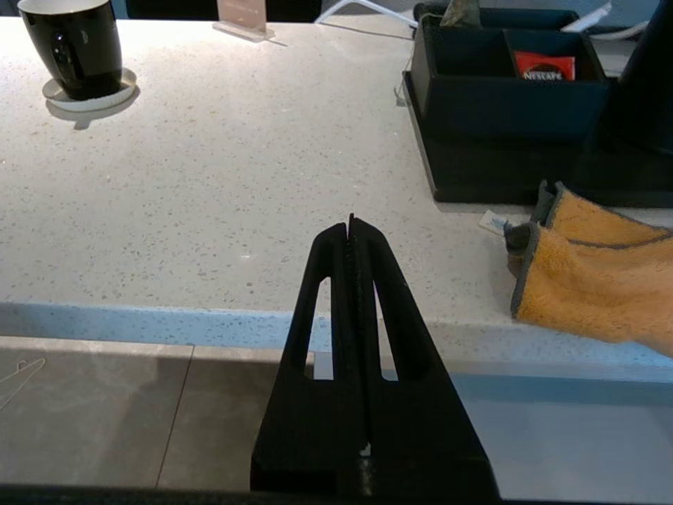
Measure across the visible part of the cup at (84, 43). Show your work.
True span ~ 8.2 cm
Edges: (39, 52), (118, 37)
Apparent span = sqrt((118 - 39)**2 + (52 - 37)**2) = 80 px
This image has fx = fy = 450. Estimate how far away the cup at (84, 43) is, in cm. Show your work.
Depth = focal length * true span / apparent span = 450 * 8.2 / 80 = 46.1 cm
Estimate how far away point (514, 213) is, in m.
0.369
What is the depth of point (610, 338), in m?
0.274
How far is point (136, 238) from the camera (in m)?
0.344
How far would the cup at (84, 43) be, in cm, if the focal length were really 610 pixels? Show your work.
Depth = focal length * true span / apparent span = 610 * 8.2 / 80 = 62.5 cm
